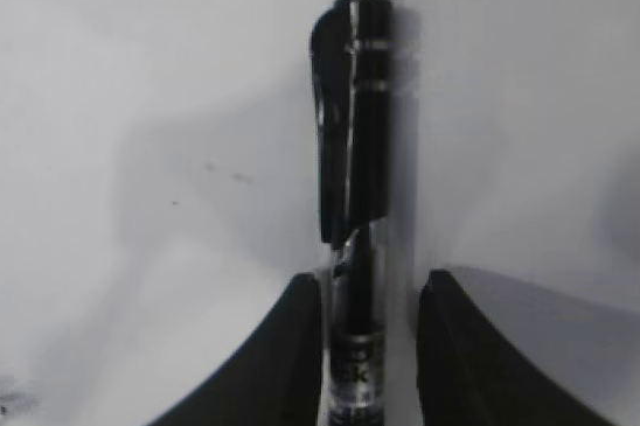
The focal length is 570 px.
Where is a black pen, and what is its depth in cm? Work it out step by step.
Location: (349, 44)
Edge pixels: (320, 210), (387, 211)
Size in pixels = sqrt((387 - 320)^2 + (211 - 210)^2) = 67 px
True size: about 1.3 cm
Distance from the camera = focal length * true size / size in pixels = 570 * 1.3 / 67 = 11.1 cm
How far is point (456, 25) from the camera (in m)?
0.115
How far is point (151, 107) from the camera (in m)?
0.121
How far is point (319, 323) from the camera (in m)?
0.112
